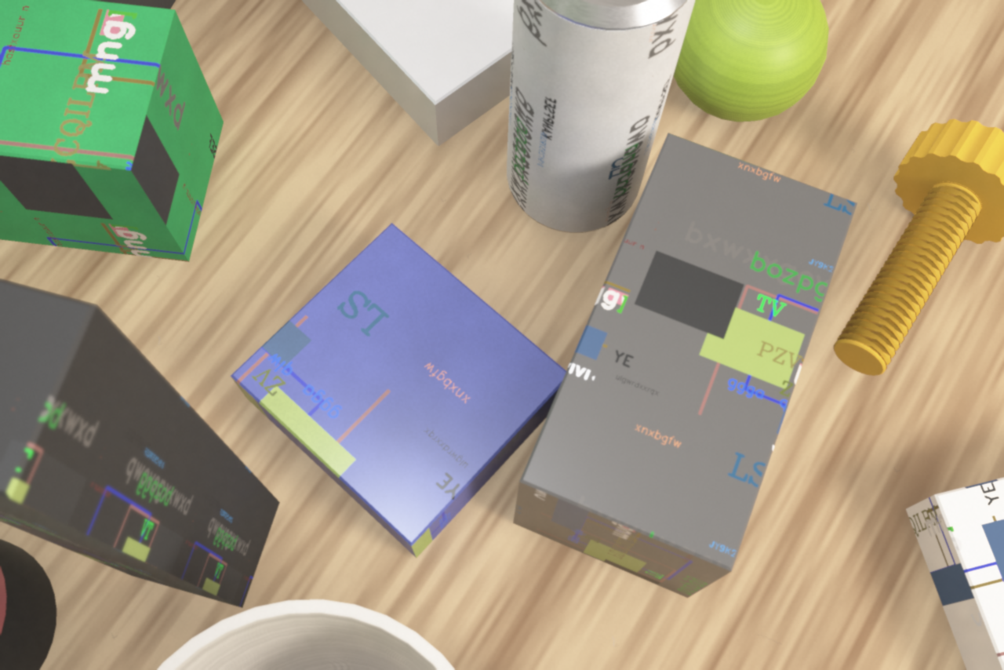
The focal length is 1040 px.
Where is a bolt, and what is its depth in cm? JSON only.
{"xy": [948, 212], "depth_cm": 37.4}
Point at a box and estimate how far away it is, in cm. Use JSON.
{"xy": [402, 387], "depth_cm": 35.2}
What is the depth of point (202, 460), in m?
0.27
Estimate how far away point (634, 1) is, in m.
0.28
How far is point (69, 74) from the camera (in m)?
0.34
